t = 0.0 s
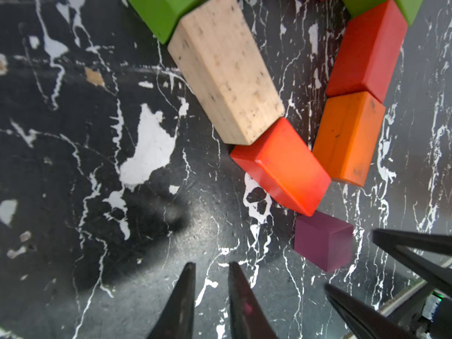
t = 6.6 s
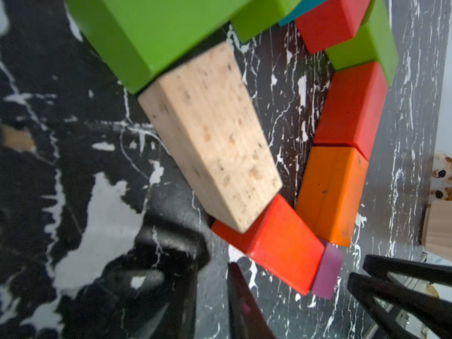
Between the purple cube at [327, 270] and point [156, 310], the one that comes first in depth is point [156, 310].
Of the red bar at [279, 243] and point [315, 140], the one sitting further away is point [315, 140].
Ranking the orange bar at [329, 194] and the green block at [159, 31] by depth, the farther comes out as the orange bar.
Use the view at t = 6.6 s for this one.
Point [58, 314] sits 64 millimeters from the camera.
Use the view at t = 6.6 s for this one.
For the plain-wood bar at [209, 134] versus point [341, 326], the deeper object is point [341, 326].
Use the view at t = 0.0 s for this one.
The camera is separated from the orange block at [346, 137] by 135 millimeters.
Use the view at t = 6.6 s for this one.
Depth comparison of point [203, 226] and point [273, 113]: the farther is point [273, 113].
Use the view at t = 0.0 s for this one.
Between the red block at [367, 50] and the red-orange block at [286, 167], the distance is 102 millimeters.
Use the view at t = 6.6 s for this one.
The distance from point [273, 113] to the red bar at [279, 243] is 72 millimeters.
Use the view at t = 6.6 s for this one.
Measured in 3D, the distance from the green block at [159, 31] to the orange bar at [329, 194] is 126 millimeters.
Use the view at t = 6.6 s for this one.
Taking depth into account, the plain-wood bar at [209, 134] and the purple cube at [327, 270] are 106 millimeters apart.
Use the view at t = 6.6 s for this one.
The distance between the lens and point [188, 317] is 64 millimeters.
